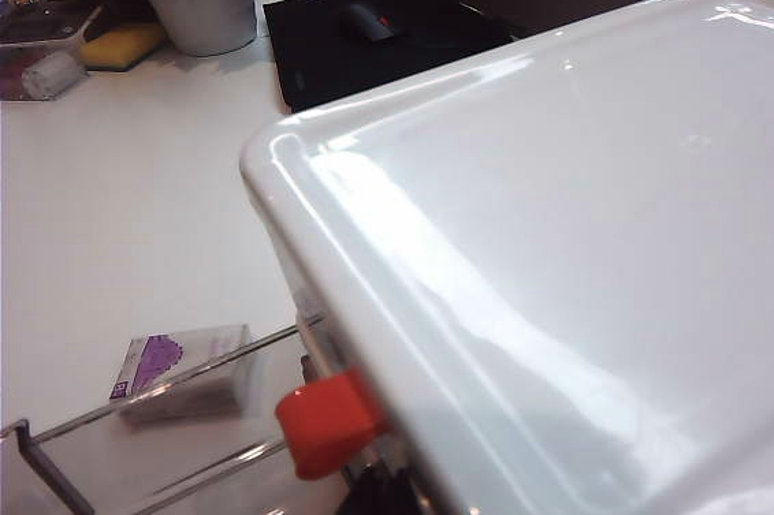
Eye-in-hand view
How far off are the gripper fingertips from the white lid at x=616, y=242, in centimeters? Just the number.

6.9

Find any pack. Give the pixel, then the depth in centimeters.

x=185, y=368, 38.2 centimeters

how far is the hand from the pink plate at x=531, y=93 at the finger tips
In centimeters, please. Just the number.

Not in the image.

